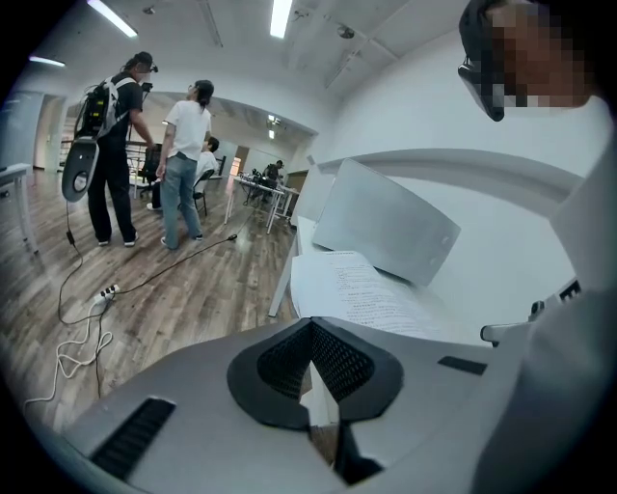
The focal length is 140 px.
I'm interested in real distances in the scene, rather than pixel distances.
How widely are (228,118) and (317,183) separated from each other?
3.548m

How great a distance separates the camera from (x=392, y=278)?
444 mm

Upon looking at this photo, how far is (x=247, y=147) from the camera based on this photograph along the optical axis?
3620 mm

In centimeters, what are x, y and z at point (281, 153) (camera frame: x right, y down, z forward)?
(-83.4, -272.2, 394.3)

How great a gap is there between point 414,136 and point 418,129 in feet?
0.197

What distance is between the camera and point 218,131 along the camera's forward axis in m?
3.175

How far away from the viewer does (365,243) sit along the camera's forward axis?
15.73 inches

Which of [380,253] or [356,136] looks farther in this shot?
[356,136]

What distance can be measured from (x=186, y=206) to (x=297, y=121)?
2.193m

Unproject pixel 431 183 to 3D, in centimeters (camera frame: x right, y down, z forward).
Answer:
(77.6, -38.4, 72.5)

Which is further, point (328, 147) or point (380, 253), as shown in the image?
point (328, 147)

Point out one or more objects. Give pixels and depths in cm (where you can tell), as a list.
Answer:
- open book [362,295]
- grey slanted panel [386,227]: 37.8 cm

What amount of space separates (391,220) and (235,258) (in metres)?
1.425

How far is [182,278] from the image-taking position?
89.2 cm

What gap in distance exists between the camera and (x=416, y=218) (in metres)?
0.359

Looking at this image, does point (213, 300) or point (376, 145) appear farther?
point (376, 145)

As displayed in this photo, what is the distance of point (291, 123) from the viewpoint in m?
2.126

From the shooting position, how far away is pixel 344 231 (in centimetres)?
39.1
